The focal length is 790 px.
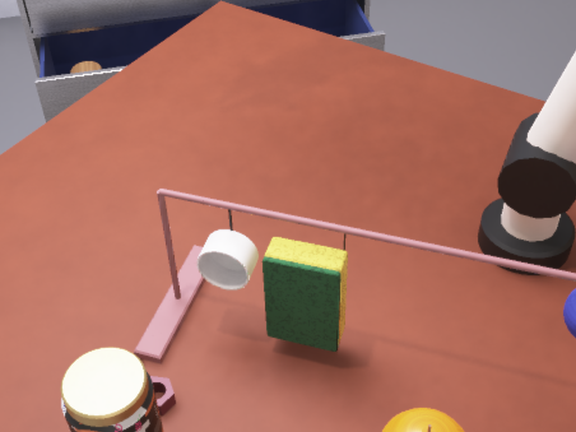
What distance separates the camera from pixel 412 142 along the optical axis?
3.476 feet

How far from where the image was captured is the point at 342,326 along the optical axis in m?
0.78

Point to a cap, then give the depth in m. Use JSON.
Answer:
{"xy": [224, 265], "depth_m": 0.783}

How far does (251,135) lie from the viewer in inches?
42.37

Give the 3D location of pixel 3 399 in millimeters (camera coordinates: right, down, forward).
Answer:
(-281, 181, 771)

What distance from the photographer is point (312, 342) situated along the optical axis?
0.78m

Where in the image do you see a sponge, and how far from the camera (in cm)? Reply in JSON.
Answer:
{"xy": [305, 293], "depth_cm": 73.1}

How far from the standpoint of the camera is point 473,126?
1082 millimetres

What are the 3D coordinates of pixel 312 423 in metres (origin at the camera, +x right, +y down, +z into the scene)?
(0.023, 0.196, 0.748)

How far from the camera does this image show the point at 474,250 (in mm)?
911

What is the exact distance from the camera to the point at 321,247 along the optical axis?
0.73m

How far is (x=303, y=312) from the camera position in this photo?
0.75 m

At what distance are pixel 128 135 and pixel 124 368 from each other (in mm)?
513

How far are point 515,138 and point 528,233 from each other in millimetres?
106

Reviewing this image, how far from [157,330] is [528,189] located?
405 millimetres
